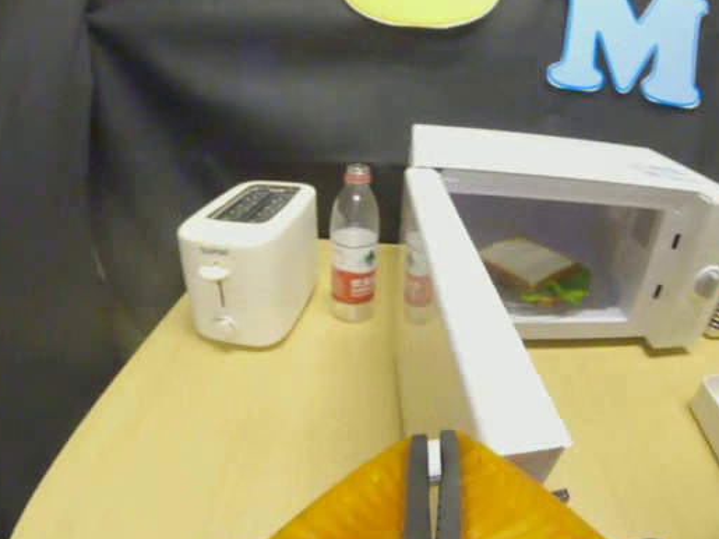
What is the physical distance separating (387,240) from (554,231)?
34.2 cm

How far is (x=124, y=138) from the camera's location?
0.81m

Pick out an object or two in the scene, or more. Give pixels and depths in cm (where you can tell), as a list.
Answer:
- white microwave [649, 208]
- water bottle [353, 247]
- sandwich [535, 271]: 65.3 cm
- wooden table [203, 439]: 43.0 cm
- white toaster [249, 261]: 50.8 cm

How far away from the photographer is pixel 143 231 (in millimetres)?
924

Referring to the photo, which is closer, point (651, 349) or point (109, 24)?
point (651, 349)

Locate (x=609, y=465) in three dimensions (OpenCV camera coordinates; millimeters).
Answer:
(254, 247, 380)

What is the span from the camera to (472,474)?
0.11 metres

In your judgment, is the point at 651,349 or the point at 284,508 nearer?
the point at 284,508

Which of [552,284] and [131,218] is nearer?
[552,284]

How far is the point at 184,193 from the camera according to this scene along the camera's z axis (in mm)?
877

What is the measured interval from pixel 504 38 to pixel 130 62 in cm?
74.2

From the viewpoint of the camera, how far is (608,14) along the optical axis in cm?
64.1

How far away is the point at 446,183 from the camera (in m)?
0.47

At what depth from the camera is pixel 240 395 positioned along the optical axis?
0.50 metres

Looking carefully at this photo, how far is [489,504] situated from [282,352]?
0.50 m

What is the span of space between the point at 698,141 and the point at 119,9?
1.29 meters

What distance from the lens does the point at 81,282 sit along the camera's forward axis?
821 mm

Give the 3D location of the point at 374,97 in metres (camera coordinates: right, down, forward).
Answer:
(0.020, -0.355, 0.758)
